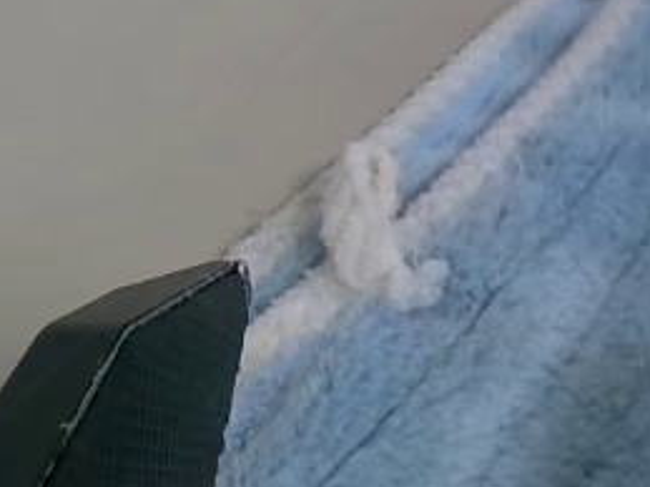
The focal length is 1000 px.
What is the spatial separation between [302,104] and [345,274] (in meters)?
0.05

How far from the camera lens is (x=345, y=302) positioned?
133 millimetres

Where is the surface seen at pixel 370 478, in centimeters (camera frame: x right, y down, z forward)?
(0.5, 2.7, 11.5)

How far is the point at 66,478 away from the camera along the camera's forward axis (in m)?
0.07

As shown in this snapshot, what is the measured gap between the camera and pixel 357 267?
0.14m

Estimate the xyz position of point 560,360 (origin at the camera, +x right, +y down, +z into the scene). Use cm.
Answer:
(3.1, 1.5, 12.8)

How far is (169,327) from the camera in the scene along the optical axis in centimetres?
8.5

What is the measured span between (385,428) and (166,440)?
1.67 inches

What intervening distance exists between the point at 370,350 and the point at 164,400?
0.161ft

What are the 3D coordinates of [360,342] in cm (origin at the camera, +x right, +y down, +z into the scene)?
(0.5, 1.3, 12.9)

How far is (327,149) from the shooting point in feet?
0.55

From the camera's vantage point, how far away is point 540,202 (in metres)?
0.15

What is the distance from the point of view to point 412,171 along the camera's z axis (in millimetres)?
157

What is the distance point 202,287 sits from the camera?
3.65 inches

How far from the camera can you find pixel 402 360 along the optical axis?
12.7cm
